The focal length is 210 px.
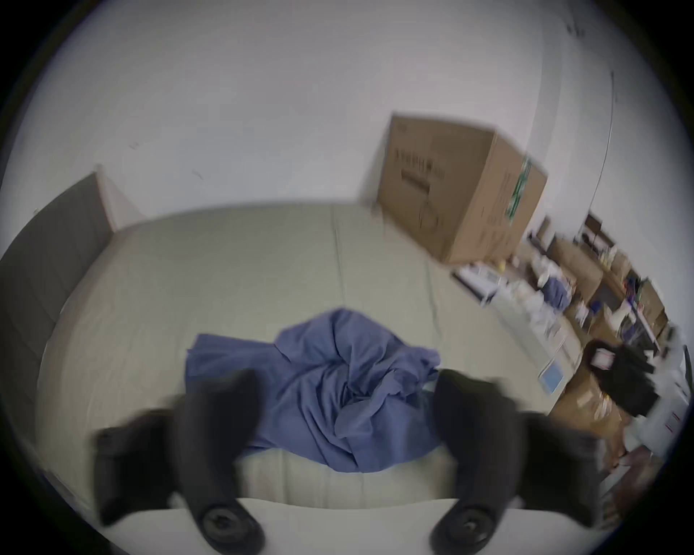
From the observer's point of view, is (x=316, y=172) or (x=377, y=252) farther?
(x=316, y=172)

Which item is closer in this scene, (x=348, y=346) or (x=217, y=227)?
(x=348, y=346)

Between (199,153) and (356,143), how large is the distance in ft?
2.433

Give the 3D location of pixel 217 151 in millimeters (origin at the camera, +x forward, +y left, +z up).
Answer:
(672, 572, 557)

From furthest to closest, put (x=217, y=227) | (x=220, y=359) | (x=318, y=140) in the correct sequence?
(x=318, y=140)
(x=217, y=227)
(x=220, y=359)

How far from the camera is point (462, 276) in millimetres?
651

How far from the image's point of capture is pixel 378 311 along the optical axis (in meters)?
0.484

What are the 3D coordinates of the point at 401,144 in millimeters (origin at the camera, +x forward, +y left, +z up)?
(814, -253, 632)

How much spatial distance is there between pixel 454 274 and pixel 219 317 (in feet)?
2.372

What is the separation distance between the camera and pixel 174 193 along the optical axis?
0.697m

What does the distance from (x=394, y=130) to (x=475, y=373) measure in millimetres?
1059

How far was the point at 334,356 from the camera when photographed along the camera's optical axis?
35.6 centimetres

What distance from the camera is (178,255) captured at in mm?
523

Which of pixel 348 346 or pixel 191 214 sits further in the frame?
pixel 191 214

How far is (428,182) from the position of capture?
2.315 feet

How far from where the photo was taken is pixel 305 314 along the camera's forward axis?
0.447 meters

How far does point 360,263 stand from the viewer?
62.2cm

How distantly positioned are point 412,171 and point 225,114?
2.776 ft

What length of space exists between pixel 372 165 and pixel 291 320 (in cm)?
91.0

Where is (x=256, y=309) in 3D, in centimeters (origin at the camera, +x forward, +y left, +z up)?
(43.3, 20.5, -6.9)

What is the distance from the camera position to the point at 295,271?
0.547 metres

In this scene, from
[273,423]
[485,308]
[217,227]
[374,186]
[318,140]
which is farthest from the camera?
[374,186]

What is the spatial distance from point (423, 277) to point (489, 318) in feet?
0.821
